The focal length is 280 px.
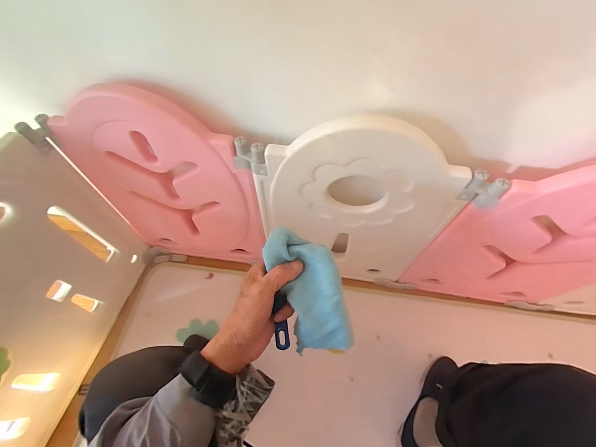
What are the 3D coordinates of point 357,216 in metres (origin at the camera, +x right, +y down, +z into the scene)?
(0.128, -0.015, 0.610)

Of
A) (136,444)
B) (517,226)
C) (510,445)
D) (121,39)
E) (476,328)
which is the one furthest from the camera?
(476,328)

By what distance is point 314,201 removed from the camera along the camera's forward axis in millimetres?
584

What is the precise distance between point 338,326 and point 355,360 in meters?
0.523

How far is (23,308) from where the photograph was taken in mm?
572

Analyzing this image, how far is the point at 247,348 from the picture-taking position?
1.071 feet

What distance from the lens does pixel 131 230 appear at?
859 millimetres

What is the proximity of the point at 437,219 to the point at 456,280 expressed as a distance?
1.051 feet

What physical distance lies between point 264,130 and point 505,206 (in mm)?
441

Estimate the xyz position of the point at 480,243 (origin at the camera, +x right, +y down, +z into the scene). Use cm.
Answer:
(39.1, 4.3, 60.3)

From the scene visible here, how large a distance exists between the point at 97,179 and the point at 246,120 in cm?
46.8

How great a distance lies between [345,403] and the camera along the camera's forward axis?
0.734 meters

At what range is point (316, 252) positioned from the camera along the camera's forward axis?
0.346 metres

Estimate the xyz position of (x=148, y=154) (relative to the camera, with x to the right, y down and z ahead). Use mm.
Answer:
(-296, -137, 556)

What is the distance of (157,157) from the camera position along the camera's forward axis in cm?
55.8

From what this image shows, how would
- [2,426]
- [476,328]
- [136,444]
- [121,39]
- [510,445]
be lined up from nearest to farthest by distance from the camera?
1. [136,444]
2. [510,445]
3. [121,39]
4. [2,426]
5. [476,328]

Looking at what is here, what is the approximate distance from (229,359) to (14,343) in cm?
55.0

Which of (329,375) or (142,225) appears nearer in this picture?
(329,375)

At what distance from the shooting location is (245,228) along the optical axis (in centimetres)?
74.4

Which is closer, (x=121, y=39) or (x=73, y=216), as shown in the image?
(x=121, y=39)

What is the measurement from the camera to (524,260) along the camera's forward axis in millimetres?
634

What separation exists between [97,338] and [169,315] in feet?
0.607

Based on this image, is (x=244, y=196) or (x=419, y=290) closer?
(x=244, y=196)
